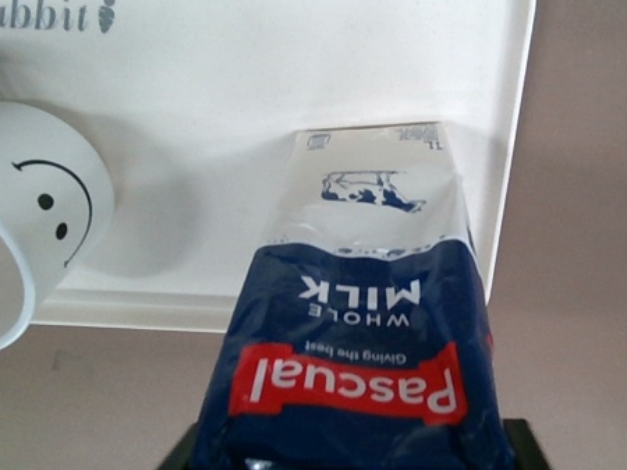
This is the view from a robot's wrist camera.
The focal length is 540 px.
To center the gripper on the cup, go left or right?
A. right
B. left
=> B
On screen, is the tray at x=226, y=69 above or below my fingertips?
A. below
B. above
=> B
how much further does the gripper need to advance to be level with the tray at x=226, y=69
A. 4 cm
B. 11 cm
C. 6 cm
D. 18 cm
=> B
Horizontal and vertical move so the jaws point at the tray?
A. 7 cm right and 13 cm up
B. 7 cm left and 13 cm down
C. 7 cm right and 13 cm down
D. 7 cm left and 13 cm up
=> D
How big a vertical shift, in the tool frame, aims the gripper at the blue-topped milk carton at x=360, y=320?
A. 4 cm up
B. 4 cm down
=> A
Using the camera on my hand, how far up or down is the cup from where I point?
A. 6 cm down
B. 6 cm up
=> B
